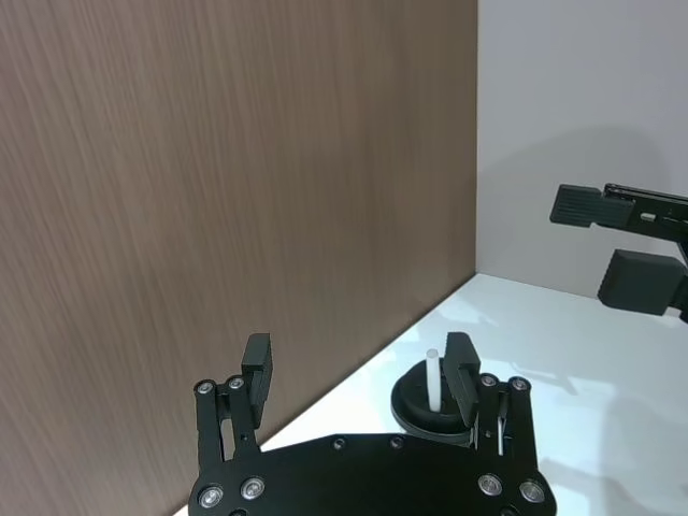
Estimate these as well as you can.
Report the depth value at the point at 411,167. Use a full sentence.
The camera sees the point at 411,167 at a depth of 56.4 centimetres.
How far apart are the straw at 432,376 and the point at 675,119 in real space, point to point? Use a full sentence.
The distance from the straw at 432,376 to the point at 675,119 is 46.4 centimetres.
How far does the camera sit from the cup lid at 421,413? Use a full sentence.
In this image, the depth of the cup lid at 421,413 is roughly 34.3 centimetres.
How far from the camera would you say the straw at 432,376 is? Use a full sentence.
In this image, the depth of the straw at 432,376 is roughly 34.3 centimetres.
The point at 675,119 vs the point at 114,273: how much deeper into the scene is the first? Use a full sentence.
Subtracting the depth of the point at 114,273 from that of the point at 675,119 gives 21.1 centimetres.
How far does the point at 266,42 lie from the point of view of this shot? Use a full sentence.
Seen from the camera, the point at 266,42 lies at a depth of 36.7 centimetres.
Relative to the point at 110,130, how far back does the point at 554,101 sit? Use a full sentence.
The point at 554,101 is more remote from the camera than the point at 110,130 by 30.4 centimetres.
Estimate how far the point at 114,273 lies from the cup lid at 421,413 in the physical scene. Use a full sentence.
The actual distance between the cup lid at 421,413 and the point at 114,273 is close to 26.0 centimetres.
